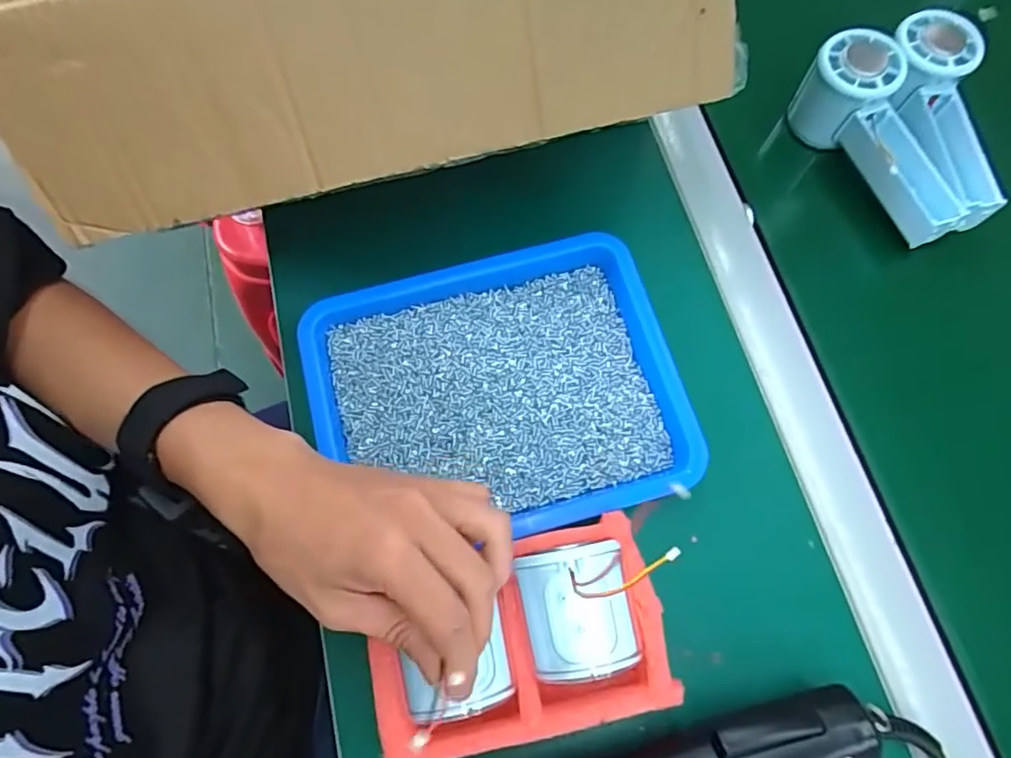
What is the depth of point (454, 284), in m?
0.342
